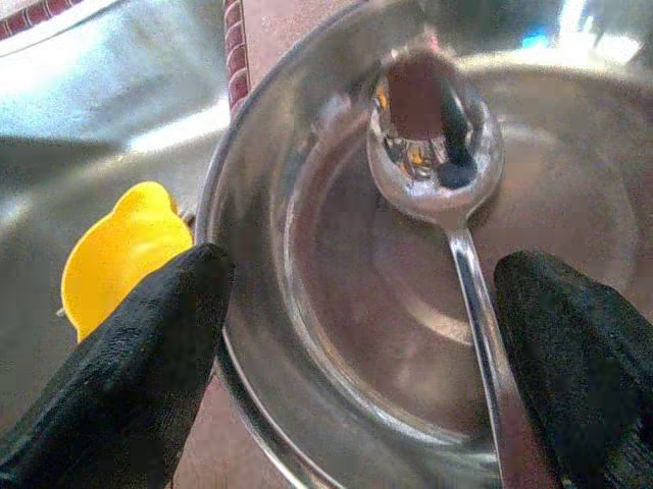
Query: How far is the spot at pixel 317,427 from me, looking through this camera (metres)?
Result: around 0.097 m
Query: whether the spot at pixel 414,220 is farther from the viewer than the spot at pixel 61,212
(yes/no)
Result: no
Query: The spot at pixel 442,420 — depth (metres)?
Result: around 0.105 m
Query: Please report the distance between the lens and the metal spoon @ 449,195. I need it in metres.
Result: around 0.117 m
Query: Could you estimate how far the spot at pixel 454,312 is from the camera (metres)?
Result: around 0.120 m
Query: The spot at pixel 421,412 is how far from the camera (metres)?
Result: around 0.109 m
